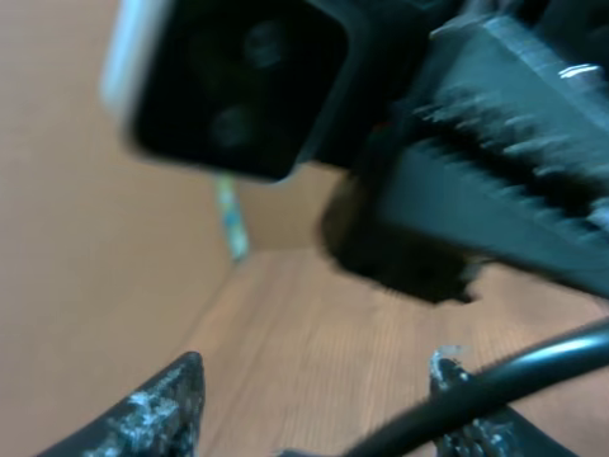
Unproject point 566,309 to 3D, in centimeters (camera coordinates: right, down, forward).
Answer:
(45.2, 13.9, 68.6)

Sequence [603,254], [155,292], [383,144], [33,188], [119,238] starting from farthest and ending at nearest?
[155,292] → [119,238] → [33,188] → [383,144] → [603,254]

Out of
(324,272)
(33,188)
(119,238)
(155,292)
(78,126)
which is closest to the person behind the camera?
(33,188)

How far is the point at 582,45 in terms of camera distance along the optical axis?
0.354ft

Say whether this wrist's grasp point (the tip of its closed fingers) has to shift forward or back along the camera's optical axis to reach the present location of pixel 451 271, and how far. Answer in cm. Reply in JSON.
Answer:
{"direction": "forward", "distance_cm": 3.7}

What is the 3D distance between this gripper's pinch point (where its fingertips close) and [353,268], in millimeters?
33

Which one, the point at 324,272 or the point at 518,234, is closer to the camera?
the point at 518,234

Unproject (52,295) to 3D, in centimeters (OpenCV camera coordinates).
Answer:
(-33.7, 8.9, 56.3)

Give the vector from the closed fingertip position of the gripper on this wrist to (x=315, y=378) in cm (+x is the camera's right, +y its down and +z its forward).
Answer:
(1.5, 20.9, 57.0)

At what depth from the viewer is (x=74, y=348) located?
0.589m

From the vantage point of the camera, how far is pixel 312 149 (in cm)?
10.1

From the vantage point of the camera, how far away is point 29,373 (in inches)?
20.64

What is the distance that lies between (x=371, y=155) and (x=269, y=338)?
0.713m

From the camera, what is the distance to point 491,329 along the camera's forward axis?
2.232 feet

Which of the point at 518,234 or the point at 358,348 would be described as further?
the point at 358,348

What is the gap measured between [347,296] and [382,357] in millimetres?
196

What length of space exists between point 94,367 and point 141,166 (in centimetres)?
34.5

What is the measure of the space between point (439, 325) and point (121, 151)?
625mm

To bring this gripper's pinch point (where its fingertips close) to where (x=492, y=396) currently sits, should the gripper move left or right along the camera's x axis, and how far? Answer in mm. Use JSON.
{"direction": "right", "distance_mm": 28}

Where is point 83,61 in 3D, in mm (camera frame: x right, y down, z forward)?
(-339, -256, 643)

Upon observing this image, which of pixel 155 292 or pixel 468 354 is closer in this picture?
pixel 468 354

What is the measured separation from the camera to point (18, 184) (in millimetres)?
531

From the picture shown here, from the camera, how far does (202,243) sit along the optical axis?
3.061 feet

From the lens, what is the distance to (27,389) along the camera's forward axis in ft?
1.709

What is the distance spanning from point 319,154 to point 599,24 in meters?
0.083

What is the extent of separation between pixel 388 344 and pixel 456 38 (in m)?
0.665

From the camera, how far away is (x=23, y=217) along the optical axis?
53.3cm
